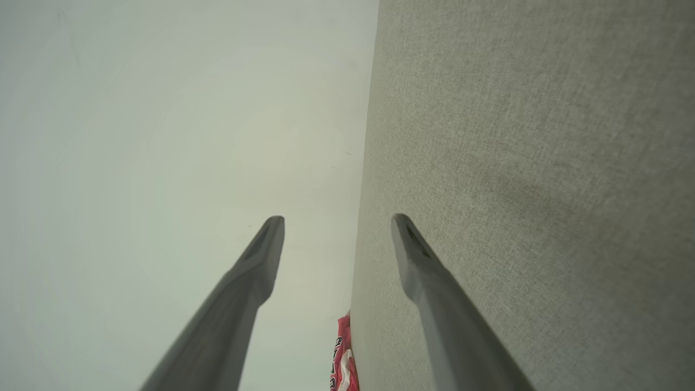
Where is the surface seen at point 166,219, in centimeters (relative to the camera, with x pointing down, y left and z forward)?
(0.7, 45.9, 65.5)

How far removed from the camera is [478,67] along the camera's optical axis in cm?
15.1

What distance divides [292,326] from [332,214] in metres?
0.490

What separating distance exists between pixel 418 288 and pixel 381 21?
1.174 ft

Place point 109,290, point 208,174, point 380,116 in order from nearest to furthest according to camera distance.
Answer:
point 380,116
point 208,174
point 109,290

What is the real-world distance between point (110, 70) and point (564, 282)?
72.3 cm

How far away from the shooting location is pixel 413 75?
0.746 ft

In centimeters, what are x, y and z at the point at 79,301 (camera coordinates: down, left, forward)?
(25.5, 81.4, 75.2)

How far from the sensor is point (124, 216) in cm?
63.3

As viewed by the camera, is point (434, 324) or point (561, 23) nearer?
point (434, 324)

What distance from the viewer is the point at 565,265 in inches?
4.54

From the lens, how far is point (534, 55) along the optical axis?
11.8 centimetres

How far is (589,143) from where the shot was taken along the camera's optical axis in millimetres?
101

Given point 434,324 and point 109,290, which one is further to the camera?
point 109,290

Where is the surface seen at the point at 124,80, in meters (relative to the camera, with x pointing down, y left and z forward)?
(-0.262, 0.432, 0.485)

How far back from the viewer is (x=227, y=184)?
2.062 feet

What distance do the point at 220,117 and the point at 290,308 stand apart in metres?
0.631

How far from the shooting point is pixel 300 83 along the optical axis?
534 millimetres

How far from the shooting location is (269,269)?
9.0 cm

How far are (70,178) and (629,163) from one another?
2.866 feet

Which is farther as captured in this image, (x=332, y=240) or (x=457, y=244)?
(x=332, y=240)

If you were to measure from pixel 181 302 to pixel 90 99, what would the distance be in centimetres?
59.9

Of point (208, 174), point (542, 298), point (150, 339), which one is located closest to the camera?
point (542, 298)
